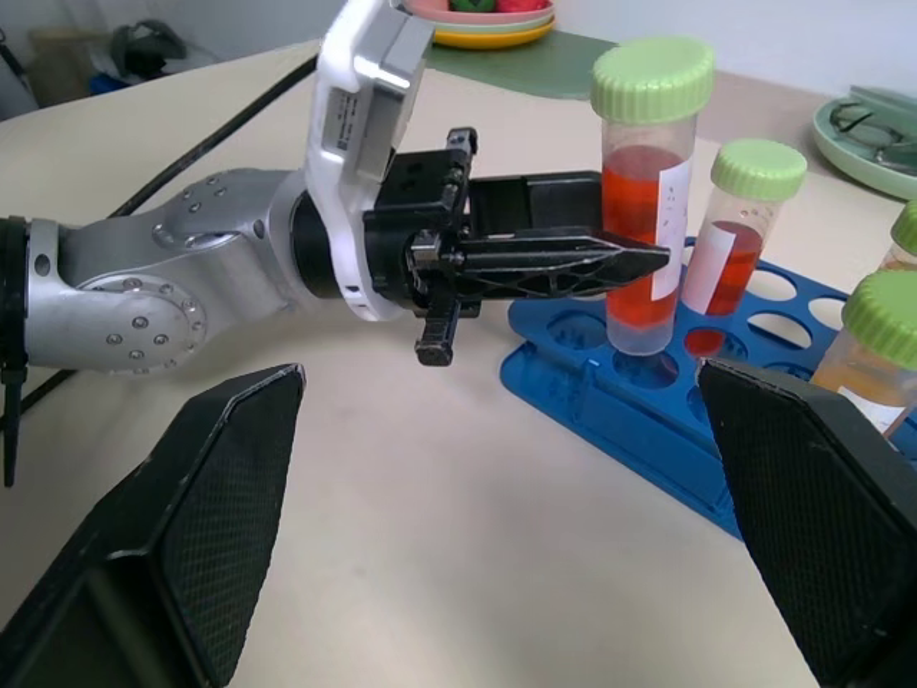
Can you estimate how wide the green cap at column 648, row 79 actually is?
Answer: Roughly 0.032 metres.
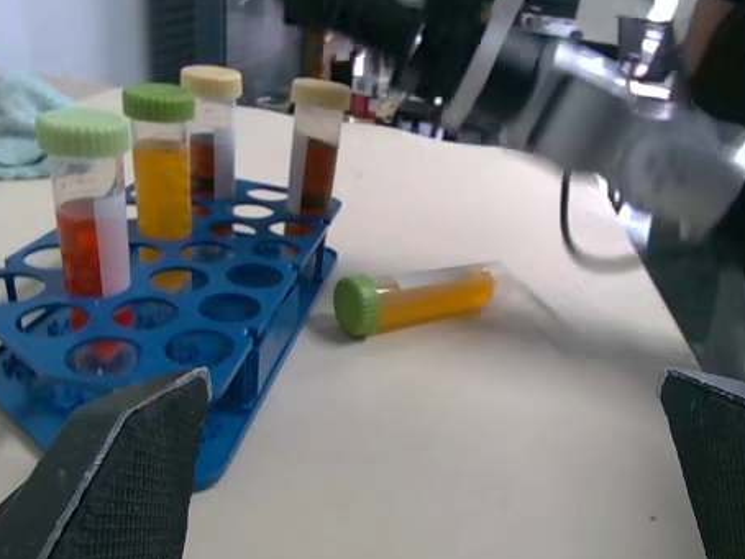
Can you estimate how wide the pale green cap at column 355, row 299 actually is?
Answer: Roughly 0.028 metres.
